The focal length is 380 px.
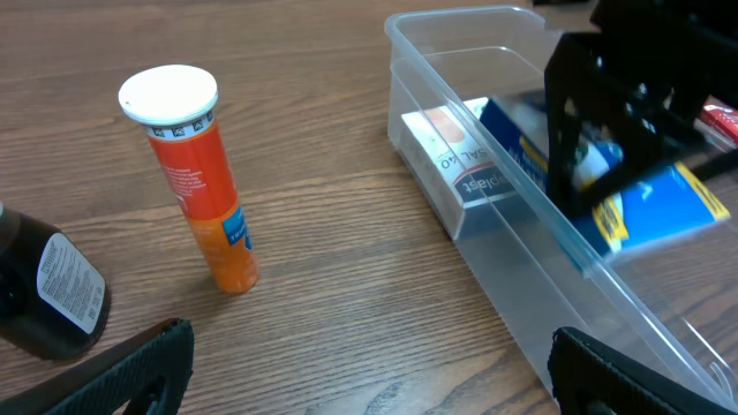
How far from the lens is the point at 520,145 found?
0.716 ft

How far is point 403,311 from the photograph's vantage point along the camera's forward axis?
0.23m

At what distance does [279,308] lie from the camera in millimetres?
227

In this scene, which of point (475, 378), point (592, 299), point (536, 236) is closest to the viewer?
point (592, 299)

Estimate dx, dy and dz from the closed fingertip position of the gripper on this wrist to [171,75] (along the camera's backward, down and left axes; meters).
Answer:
(-0.046, -0.084, 0.075)

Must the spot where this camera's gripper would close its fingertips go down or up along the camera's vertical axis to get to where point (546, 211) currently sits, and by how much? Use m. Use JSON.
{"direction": "up", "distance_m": 0.032}

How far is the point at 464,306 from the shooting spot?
0.24m

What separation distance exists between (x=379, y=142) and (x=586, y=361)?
0.900ft

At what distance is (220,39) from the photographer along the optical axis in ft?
1.44

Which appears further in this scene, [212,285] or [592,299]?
[212,285]

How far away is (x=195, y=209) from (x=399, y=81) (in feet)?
0.57

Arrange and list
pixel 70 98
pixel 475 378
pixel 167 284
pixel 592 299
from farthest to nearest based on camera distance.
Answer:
pixel 70 98, pixel 167 284, pixel 475 378, pixel 592 299

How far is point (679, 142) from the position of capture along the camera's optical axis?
130 millimetres

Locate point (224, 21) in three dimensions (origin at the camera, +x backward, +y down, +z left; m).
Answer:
(-0.470, -0.237, 0.186)

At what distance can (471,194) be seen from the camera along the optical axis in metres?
0.22

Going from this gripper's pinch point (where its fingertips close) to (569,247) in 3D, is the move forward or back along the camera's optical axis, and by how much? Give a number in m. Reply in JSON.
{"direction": "forward", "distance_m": 0.061}

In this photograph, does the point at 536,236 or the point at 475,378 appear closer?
the point at 536,236

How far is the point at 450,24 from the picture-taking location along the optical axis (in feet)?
0.94

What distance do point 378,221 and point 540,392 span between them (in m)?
0.14

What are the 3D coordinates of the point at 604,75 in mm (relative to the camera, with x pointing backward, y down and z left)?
(-147, -53, -93)

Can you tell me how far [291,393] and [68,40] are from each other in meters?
0.46

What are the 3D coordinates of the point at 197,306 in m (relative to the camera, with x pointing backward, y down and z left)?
(-0.224, 0.059, 0.104)

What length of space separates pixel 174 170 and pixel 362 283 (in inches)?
5.29

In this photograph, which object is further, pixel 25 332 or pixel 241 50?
pixel 241 50

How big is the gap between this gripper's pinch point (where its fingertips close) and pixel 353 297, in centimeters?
14.2

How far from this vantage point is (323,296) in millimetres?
234

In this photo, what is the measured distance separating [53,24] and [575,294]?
0.59 meters
